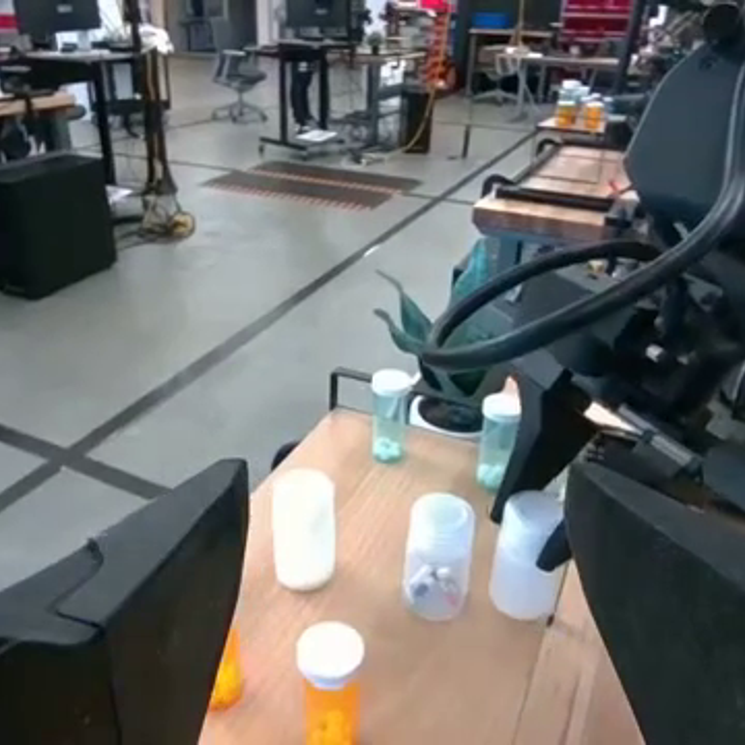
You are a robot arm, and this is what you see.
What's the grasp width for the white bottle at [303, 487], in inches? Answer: ~1.3 in
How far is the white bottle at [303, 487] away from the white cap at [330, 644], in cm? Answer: ~10.5 cm
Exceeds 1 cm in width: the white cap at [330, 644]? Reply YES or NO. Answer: YES
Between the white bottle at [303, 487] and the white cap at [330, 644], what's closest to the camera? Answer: The white cap
